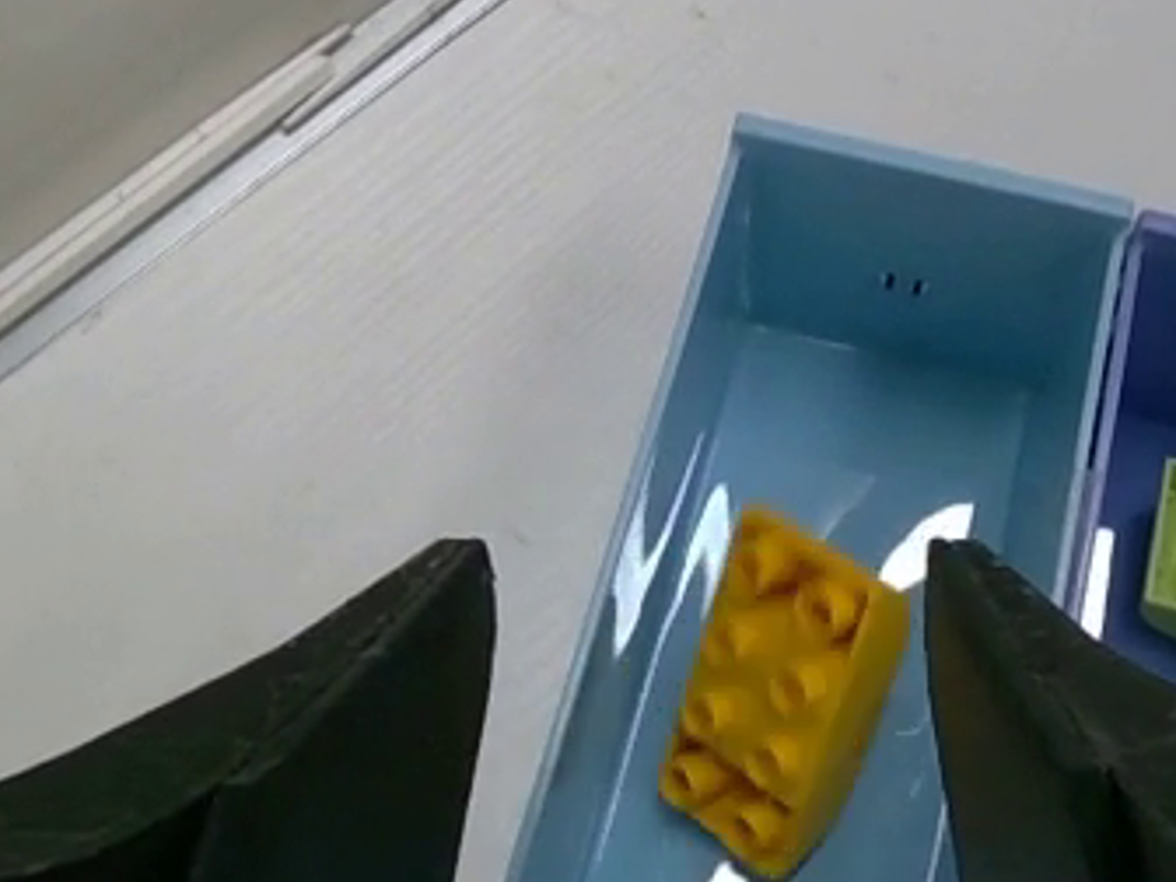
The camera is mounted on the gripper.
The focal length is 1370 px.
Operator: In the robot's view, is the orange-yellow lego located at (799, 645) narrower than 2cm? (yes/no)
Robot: No
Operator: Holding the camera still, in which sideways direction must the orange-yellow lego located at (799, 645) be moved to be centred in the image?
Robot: Left
